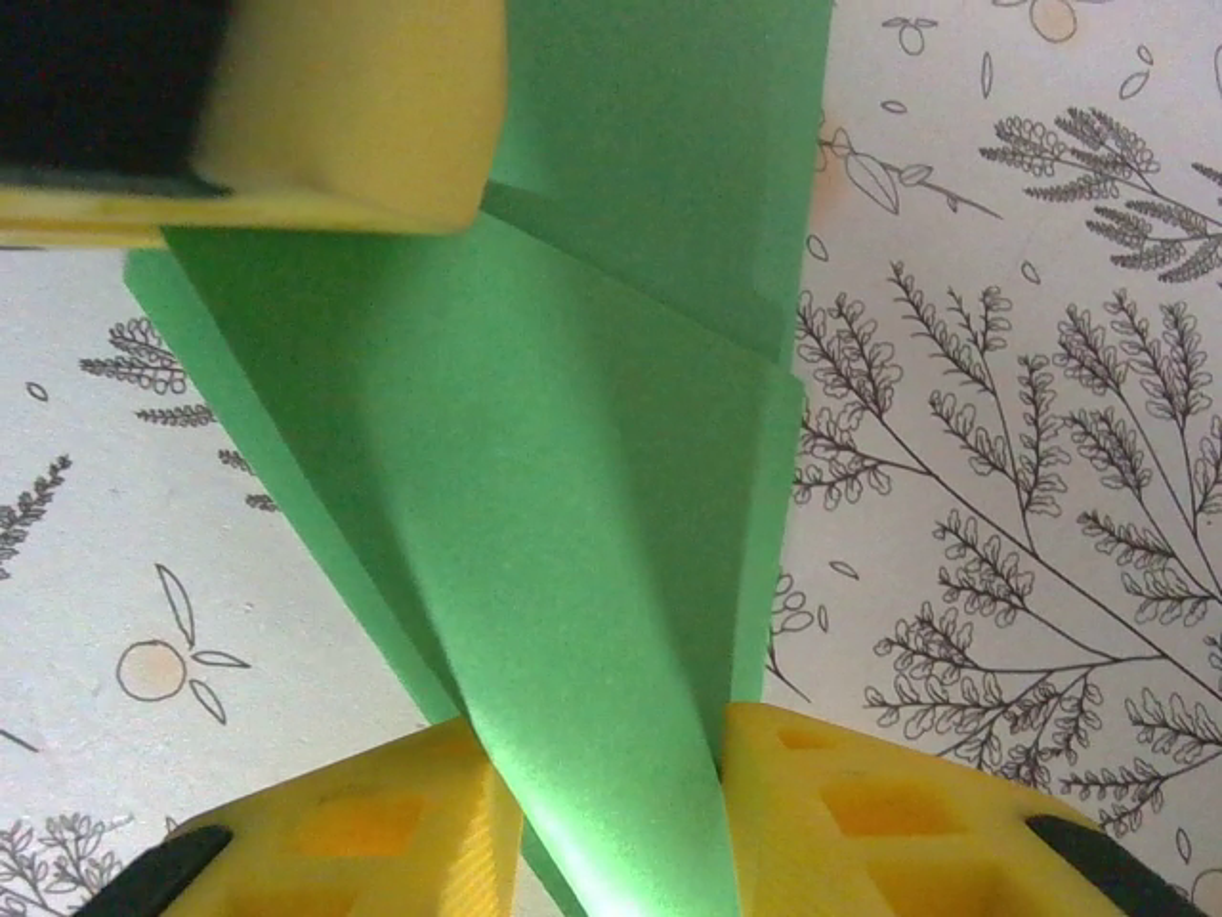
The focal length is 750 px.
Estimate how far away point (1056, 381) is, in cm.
12.2
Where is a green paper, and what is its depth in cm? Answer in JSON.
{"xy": [524, 463], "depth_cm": 9.2}
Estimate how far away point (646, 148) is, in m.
0.111
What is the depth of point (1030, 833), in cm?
6.1
